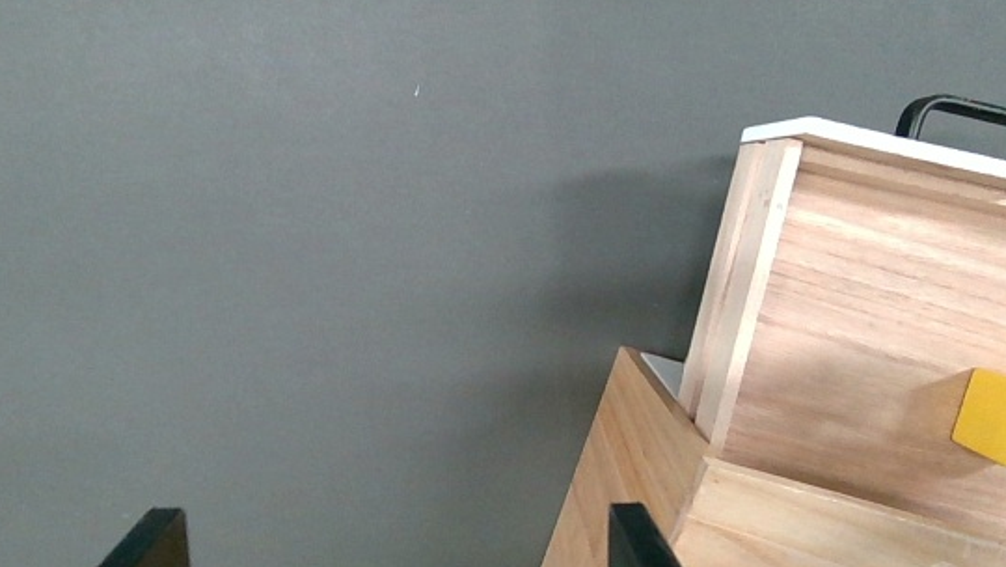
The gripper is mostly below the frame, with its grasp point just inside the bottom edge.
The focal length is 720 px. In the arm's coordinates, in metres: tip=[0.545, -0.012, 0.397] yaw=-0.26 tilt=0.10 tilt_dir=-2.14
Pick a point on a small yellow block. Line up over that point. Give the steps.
Small yellow block: at (997, 413)
Spot straight below the gripper: (450, 264)
Error right in the image ≈ 0.325 m
Error up in the image ≈ -0.070 m
Image right, in the arm's axes = (cos(yaw), sin(yaw)) = (cos(-0.26), sin(-0.26)) = (0.966, -0.257)
Image up, in the arm's axes = (-sin(yaw), cos(yaw)) = (0.257, 0.966)
Move = error right × image right + error up × image up = 0.325 × (0.966, -0.257) + (-0.070) × (0.257, 0.966) = (0.296, -0.151) m
Target = tip + move = (0.545, -0.012) + (0.296, -0.151) = (0.841, -0.163) m
Distance to move = √(0.296² + (-0.151)²) = 0.332 m
Lined up before the move (within 0.02 m)? 0.332 ≥ 0.02, so no
